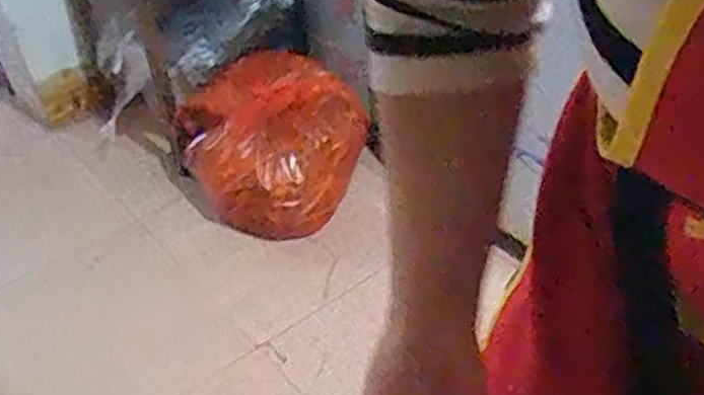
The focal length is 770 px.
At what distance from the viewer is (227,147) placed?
1.648 m

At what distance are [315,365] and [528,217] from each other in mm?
1029

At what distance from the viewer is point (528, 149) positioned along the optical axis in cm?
48.2

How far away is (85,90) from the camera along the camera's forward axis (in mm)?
2105

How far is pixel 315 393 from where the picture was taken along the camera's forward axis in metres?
1.416

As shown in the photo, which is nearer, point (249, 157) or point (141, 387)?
point (141, 387)

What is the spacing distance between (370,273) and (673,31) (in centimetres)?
138.2

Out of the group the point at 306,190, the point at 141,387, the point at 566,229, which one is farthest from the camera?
the point at 306,190

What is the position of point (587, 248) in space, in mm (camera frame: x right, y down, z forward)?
(148, 32, 483)

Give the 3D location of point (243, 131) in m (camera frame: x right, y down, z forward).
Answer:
(-0.233, -0.143, 1.660)

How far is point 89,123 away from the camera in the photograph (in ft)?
6.747

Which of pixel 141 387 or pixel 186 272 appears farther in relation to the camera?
pixel 186 272

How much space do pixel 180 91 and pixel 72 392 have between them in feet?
2.509

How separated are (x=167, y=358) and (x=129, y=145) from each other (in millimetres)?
732

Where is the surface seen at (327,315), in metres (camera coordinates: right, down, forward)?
(-0.049, 0.234, 1.529)

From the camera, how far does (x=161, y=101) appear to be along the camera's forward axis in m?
1.868

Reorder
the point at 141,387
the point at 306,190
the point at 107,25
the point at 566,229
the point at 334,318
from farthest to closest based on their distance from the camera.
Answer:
the point at 107,25 → the point at 306,190 → the point at 334,318 → the point at 141,387 → the point at 566,229

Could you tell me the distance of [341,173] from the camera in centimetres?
171.9

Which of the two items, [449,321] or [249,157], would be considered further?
[249,157]

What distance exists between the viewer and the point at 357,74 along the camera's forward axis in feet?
5.685

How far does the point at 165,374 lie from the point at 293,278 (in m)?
0.321

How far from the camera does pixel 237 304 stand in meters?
1.544

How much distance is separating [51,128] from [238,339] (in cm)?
103.7
